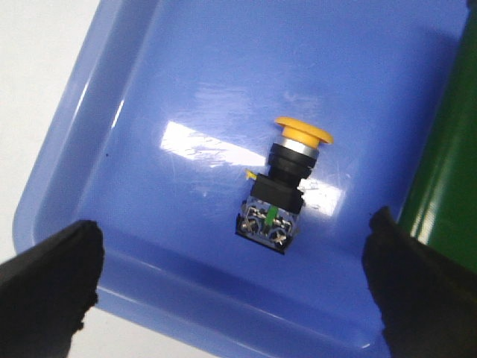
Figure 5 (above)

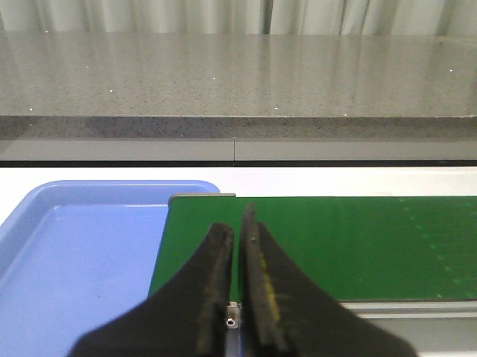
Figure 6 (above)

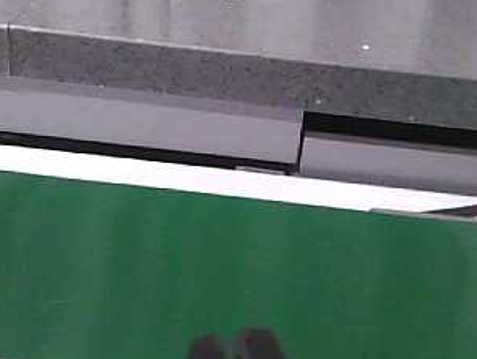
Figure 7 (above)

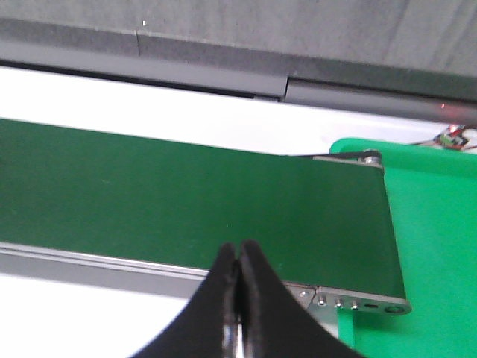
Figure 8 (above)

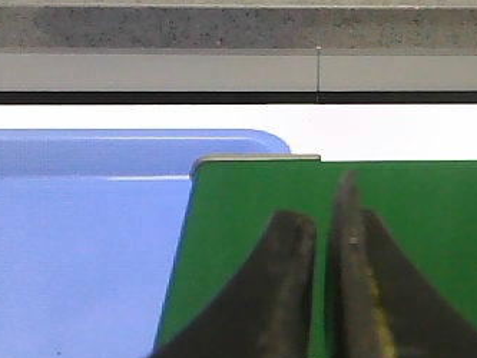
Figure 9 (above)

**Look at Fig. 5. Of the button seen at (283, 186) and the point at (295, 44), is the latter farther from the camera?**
yes

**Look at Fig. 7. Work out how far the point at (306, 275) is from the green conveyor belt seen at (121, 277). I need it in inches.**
3.3

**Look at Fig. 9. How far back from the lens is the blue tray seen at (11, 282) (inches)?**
18.2

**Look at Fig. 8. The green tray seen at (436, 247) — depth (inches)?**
16.9

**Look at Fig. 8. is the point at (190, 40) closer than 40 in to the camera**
yes

